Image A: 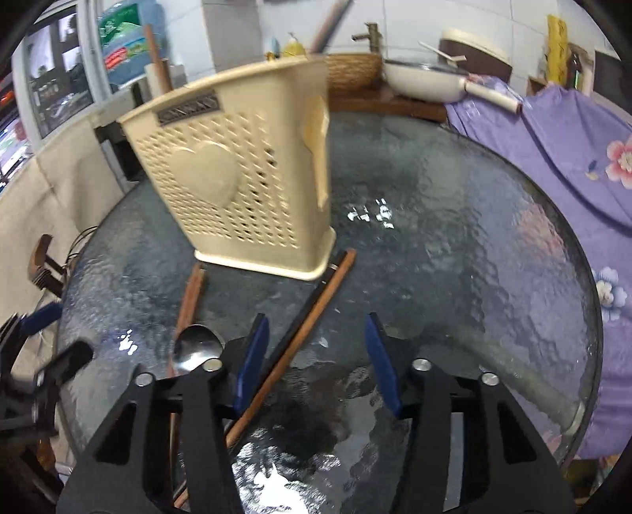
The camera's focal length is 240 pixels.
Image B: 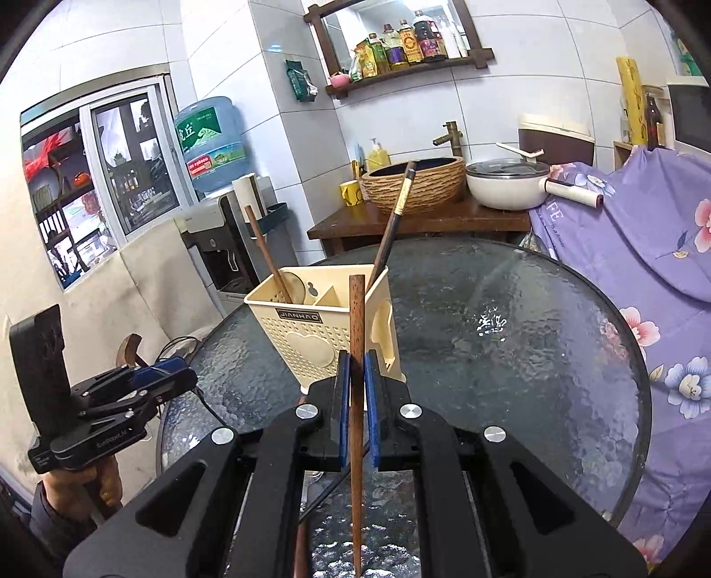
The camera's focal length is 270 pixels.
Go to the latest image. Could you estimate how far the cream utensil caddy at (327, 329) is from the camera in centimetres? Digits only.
23.8

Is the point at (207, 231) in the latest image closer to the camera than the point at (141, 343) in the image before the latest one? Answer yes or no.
No.

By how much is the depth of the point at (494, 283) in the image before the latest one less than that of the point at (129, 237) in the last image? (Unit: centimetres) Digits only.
67.9

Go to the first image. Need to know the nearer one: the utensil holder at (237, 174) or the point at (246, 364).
point at (246, 364)

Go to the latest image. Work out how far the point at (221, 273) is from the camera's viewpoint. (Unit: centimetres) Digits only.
114.7

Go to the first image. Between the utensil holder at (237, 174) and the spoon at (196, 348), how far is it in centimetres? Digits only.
11.8

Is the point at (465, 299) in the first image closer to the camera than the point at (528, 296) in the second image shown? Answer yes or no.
Yes.

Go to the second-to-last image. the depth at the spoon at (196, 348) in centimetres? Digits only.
14.4

